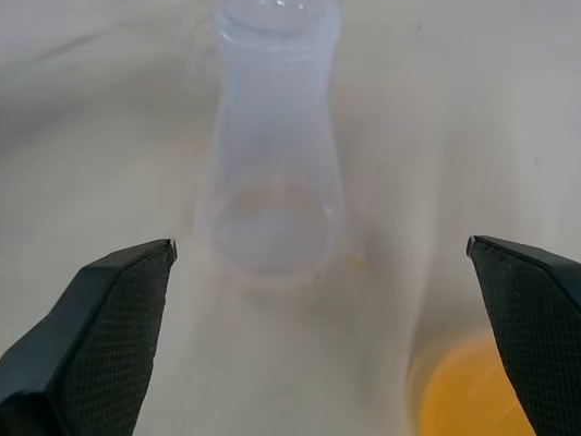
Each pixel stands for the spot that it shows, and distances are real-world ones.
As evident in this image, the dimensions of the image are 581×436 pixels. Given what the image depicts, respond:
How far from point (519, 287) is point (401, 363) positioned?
12.4 cm

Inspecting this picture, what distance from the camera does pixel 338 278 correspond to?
0.723ft

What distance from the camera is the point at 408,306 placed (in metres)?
0.210

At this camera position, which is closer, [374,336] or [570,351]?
[570,351]

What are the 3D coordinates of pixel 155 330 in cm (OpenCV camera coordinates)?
(-2.7, 2.3, 8.7)

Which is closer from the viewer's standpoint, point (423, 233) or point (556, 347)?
point (556, 347)

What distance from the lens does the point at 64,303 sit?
6.6cm

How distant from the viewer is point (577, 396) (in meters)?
0.063

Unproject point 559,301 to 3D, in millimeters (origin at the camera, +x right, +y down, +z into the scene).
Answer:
(43, 13, 67)

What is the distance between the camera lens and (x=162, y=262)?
9.5 centimetres

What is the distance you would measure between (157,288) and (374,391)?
12.7cm

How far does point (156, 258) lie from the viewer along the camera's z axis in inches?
3.58

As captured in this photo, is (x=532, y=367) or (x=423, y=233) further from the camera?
(x=423, y=233)

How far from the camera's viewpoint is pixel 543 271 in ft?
0.234

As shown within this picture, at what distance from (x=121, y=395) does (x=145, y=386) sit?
0.011 metres

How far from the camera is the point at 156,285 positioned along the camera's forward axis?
0.290 feet

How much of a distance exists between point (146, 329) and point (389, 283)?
0.521 feet

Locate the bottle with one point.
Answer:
[275,129]
